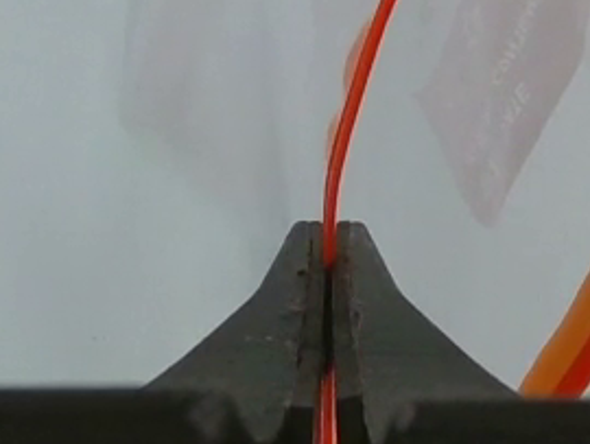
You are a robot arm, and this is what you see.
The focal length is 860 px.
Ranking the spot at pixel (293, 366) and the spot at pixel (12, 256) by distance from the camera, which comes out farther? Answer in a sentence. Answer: I'd go with the spot at pixel (12, 256).
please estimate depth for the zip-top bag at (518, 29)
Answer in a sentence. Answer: The depth is 364 mm.
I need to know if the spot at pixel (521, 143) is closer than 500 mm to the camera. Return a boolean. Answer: True
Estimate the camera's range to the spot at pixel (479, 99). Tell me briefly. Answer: Close to 361 mm.
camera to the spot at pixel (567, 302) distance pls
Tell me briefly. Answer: 346 mm.
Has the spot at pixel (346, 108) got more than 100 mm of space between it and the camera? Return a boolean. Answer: True
